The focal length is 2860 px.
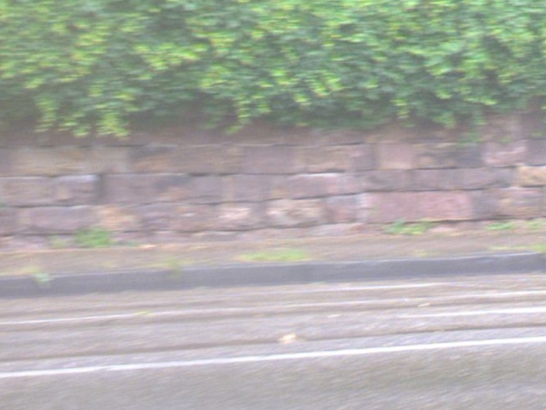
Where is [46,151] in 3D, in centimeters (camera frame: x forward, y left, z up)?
(2157, 170, 40)

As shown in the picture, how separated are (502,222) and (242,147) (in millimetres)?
2456

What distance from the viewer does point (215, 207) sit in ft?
72.9

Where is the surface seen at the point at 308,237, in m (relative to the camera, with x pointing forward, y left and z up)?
(22.58, -0.29, -0.25)

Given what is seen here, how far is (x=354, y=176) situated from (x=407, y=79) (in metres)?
0.87

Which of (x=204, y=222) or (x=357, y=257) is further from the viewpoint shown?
(x=204, y=222)

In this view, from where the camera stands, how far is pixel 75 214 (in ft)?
70.8

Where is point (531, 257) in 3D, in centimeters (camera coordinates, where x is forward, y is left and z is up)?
(2109, -191, -38)

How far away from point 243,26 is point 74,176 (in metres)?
1.72

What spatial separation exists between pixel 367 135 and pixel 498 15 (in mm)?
1470

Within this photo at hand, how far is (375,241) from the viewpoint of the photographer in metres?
22.3

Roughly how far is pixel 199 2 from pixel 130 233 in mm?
1812

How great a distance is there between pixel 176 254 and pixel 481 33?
3.23m

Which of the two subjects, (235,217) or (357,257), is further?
(235,217)

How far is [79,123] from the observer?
21.5 metres

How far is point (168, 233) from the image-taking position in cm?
2199

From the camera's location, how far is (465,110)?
23051mm

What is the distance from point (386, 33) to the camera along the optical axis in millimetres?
22567

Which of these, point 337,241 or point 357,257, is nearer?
point 357,257

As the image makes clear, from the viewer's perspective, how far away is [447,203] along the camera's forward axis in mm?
23163

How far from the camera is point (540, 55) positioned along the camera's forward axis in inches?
913
